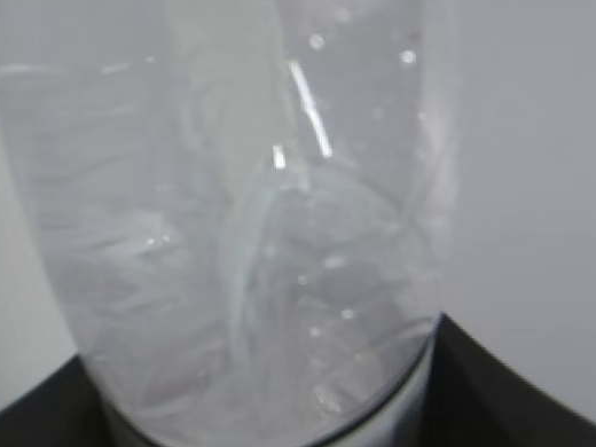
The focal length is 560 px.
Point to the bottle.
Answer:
(224,217)

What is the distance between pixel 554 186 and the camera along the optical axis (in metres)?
0.267

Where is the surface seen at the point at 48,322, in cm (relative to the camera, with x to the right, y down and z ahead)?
(-12.7, 5.1, 28.7)

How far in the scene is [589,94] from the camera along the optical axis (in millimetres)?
267

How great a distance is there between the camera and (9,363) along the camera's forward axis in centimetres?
25.5

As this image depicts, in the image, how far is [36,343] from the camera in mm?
275

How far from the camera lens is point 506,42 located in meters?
0.276

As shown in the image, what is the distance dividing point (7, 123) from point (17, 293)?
0.080 m

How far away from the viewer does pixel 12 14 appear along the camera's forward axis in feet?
0.784

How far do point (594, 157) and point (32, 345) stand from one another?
28.0 centimetres

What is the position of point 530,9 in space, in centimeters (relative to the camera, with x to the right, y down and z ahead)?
(11.3, -10.4, 27.6)

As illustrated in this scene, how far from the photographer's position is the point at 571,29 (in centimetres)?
27.1

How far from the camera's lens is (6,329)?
25.3 centimetres

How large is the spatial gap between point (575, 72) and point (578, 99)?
1.3 cm
